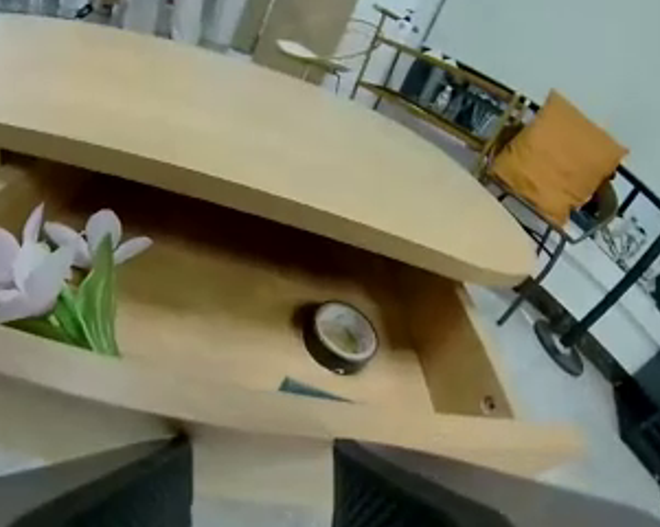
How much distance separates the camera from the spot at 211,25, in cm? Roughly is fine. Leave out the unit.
195

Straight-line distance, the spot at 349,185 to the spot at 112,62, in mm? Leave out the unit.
279

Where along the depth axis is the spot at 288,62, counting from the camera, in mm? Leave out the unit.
1927

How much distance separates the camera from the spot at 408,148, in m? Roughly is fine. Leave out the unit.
0.44

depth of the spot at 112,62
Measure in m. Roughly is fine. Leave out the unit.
0.26

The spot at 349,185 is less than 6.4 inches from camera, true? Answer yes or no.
no

